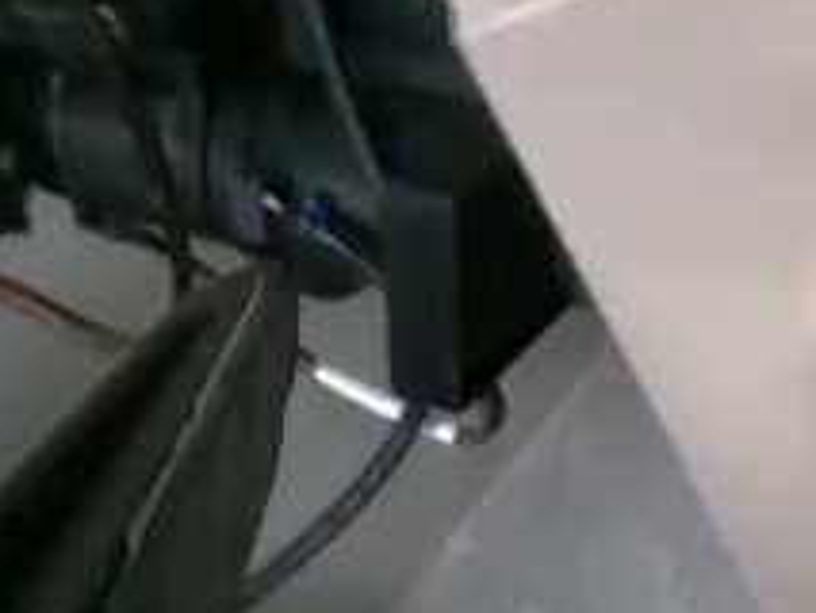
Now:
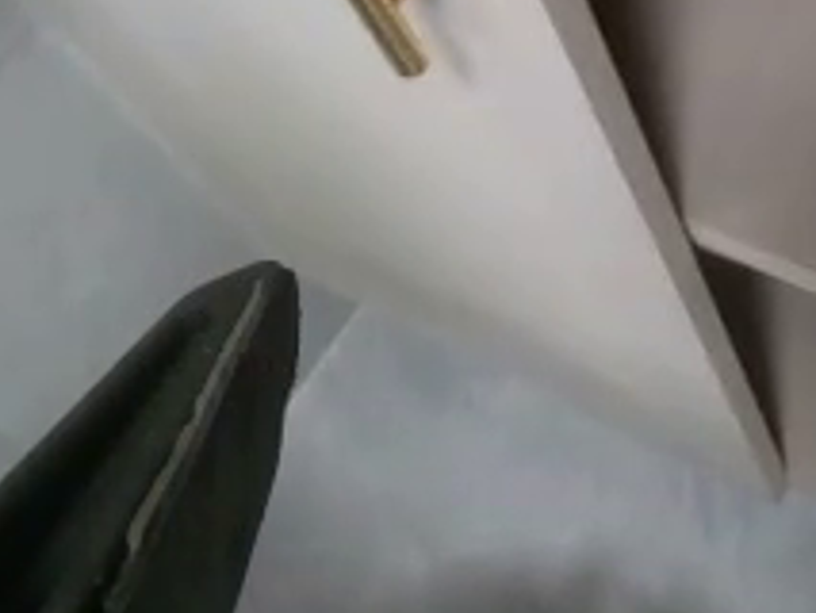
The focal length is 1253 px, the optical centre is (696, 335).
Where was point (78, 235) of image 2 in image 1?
hidden
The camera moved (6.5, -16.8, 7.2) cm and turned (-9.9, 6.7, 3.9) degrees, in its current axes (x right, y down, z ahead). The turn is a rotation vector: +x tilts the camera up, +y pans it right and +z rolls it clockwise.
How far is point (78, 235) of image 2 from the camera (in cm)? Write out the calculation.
Match in image 1: hidden, so can't triangulate
Estimated depth ≈ 76.0 cm
